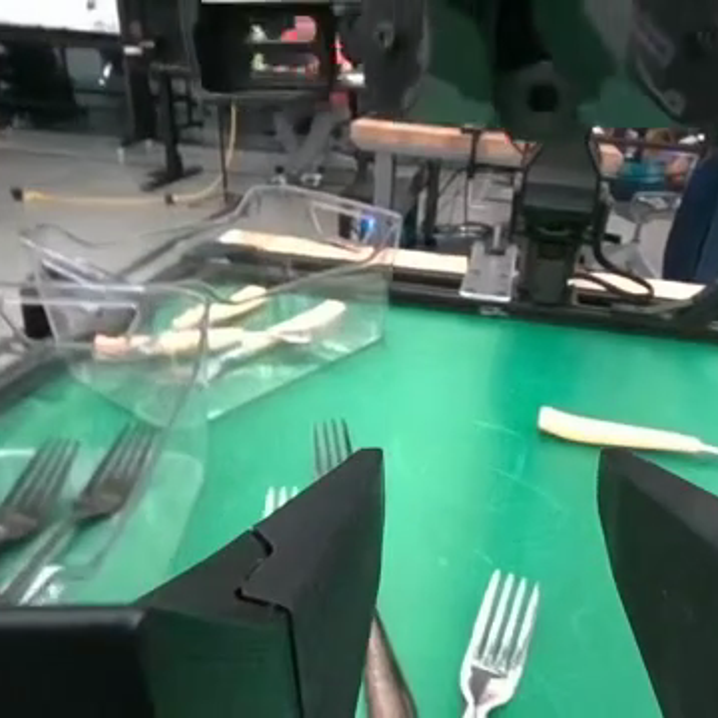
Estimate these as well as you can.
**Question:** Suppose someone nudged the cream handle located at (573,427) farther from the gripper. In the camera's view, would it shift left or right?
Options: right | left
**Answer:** right

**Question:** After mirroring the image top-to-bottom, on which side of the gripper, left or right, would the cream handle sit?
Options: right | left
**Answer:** right

